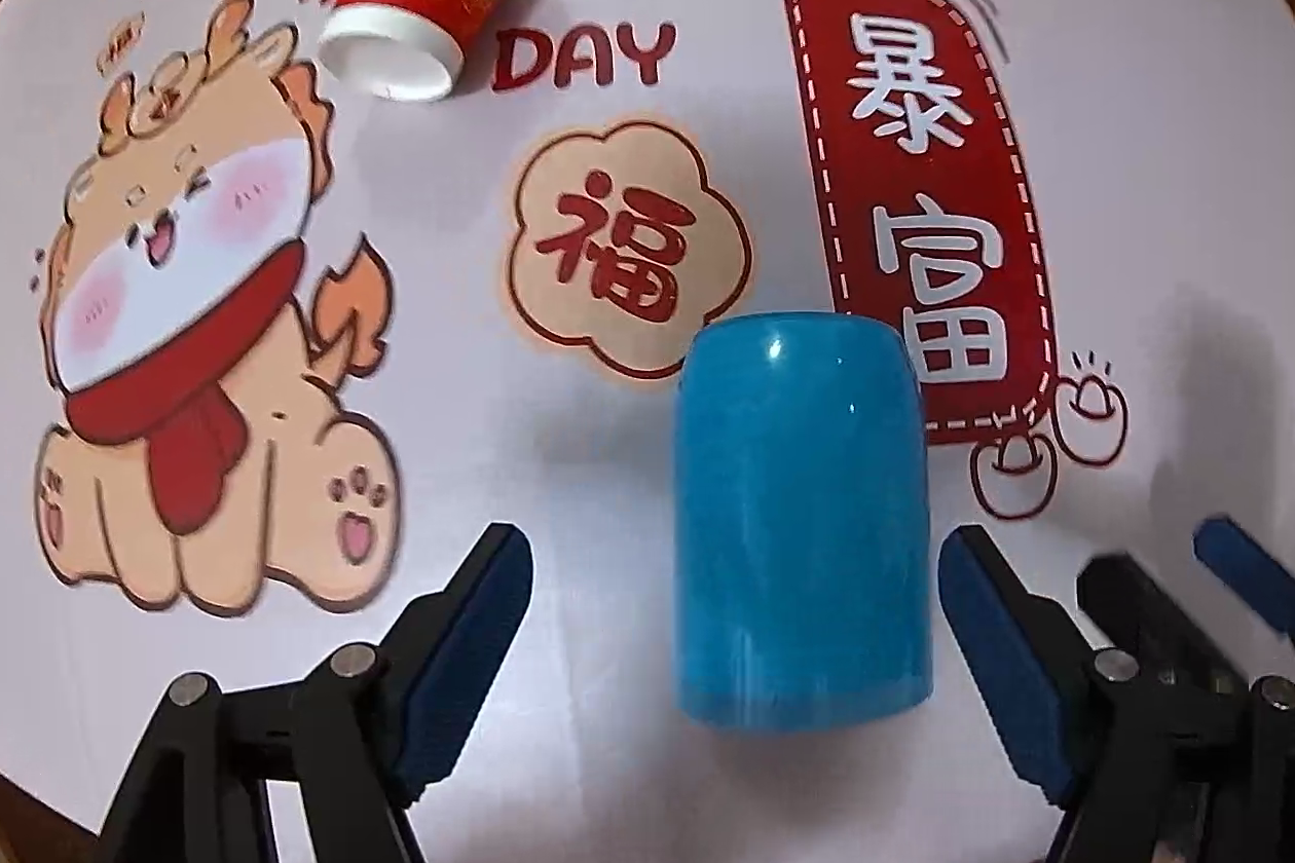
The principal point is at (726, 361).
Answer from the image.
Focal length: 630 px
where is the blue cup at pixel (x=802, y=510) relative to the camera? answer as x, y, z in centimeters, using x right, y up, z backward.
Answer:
(1.7, -3.3, -14.5)
